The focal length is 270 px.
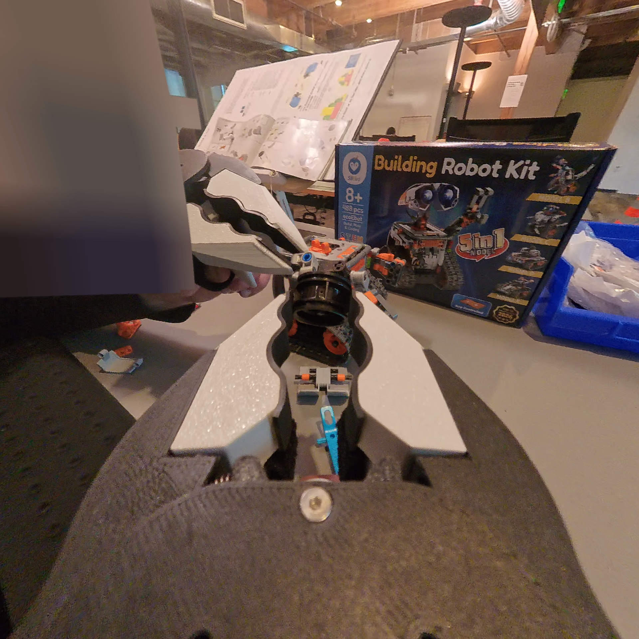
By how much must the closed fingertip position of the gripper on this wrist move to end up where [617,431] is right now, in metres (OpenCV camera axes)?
(0.283, 0.121, 0.103)

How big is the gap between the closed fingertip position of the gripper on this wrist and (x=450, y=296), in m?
0.343

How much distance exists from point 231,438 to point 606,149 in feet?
1.351

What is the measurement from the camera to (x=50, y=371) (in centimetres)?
29.1

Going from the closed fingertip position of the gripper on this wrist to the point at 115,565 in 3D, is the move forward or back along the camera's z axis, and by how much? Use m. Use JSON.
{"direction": "back", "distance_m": 0.110}

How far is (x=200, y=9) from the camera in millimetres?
4129

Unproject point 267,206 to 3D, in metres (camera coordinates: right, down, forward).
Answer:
(-0.032, -0.069, 0.164)

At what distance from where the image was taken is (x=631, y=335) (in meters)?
0.324

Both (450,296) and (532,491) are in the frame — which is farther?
(450,296)

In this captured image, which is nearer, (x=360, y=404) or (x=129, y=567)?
(x=129, y=567)

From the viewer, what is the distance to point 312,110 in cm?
51.6

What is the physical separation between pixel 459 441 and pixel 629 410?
0.359 metres

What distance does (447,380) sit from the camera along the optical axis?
8.1 cm

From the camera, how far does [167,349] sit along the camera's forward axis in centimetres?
35.2

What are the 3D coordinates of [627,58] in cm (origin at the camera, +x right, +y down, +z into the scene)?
(559.6, -474.4, 486.5)

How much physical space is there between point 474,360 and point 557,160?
0.234 m

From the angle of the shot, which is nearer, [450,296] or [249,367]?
[249,367]

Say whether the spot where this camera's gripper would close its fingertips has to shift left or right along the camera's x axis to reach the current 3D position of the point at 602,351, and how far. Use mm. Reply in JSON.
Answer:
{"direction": "right", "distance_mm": 370}

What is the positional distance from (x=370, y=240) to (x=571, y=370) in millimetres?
322

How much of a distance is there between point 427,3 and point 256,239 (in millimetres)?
7519

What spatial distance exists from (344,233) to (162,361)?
0.350m

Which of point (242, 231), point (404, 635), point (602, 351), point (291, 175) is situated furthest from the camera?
point (291, 175)

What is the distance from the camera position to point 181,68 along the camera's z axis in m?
1.004

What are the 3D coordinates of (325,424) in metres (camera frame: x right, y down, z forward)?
(0.005, 0.096, 0.244)

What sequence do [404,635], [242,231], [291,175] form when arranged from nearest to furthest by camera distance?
[404,635], [242,231], [291,175]

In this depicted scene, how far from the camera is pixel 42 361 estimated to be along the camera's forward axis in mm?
304

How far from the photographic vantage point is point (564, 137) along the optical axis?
967 millimetres
